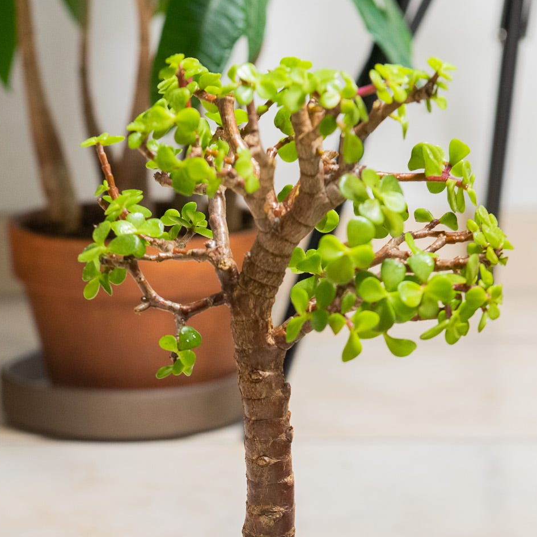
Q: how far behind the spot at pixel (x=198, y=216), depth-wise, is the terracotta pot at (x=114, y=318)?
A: It's 0.69 m farther away.
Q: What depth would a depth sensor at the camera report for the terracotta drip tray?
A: About 1.58 m from the camera.
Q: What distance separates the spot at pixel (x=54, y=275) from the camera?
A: It's about 1.57 m away.
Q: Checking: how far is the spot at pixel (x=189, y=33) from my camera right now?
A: About 1.40 m.
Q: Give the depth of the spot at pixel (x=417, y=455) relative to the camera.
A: 1.55 m or so.
